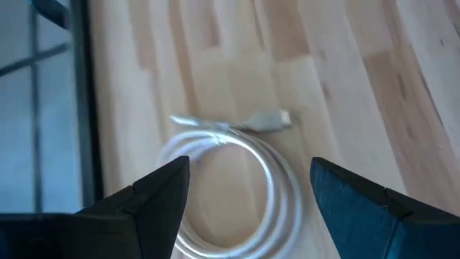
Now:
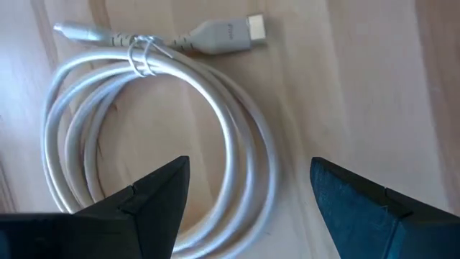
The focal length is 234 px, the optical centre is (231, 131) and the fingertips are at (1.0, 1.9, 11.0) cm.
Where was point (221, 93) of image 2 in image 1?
[266, 154]
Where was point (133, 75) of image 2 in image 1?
[213, 143]
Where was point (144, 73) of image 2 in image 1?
[220, 143]
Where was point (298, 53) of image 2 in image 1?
[311, 131]
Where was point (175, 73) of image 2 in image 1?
[238, 142]
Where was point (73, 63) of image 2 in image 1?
[177, 138]
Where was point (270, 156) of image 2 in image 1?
[297, 196]
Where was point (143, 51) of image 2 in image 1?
[221, 131]
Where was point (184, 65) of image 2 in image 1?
[245, 139]
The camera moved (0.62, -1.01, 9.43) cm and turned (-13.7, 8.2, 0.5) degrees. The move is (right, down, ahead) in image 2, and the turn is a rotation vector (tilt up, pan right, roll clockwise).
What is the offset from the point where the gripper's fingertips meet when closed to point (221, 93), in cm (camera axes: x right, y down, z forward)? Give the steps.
Same point in image 1: (266, 154)
Lens distortion: small
Without the rotation = (266, 154) rotated by (13.7, -8.2, -0.5) degrees = (232, 98)
Shift in x = 232 - 221 = 11 px
Pixels from centre = 232 - 231 = 1 px
Depth = (focal length · move right - pixels from centre · move ahead) / shift = (234 · 0.62 - 1 · 9.43) / 11 = (145.08 - 9.43) / 11 = 135.65 / 11 = 12.3 cm
Right of the camera = (x - centre x) · depth / focal length = (221 - 231) · 12.3 / 234 = -0.5 cm
Down from the camera = (y - centre y) · depth / focal length = (93 - 131) · 12.3 / 234 = -2.0 cm
From the fingertips = (right, down, depth) - fingertips = (-0.5, -2.0, 12.3) - (1.0, 1.9, 11.0) = (-1.5, -3.9, 1.3) cm
If I closed now, would that point be between the fingertips? no
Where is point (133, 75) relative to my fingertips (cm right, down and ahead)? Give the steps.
Same point in image 1: (213, 143)
Lens distortion: small
Without the rotation = (213, 143) rotated by (13.7, -8.2, -0.5) degrees = (178, 86)
Shift in x = 178 - 133 = 45 px
Pixels from centre = 178 - 231 = -53 px
Depth = (focal length · move right - pixels from centre · move ahead) / shift = (234 · 0.62 - (-53) · 9.43) / 45 = (145.08 - (-499.79)) / 45 = 644.87 / 45 = 14.3 cm
Right of the camera = (x - centre x) · depth / focal length = (133 - 231) · 14.3 / 234 = -6.0 cm
Down from the camera = (y - centre y) · depth / focal length = (75 - 131) · 14.3 / 234 = -3.4 cm
From the fingertips = (right, down, depth) - fingertips = (-6.0, -3.4, 14.3) - (1.0, 1.9, 11.0) = (-7.0, -5.3, 3.3) cm
If I closed now, would that point be between the fingertips? no
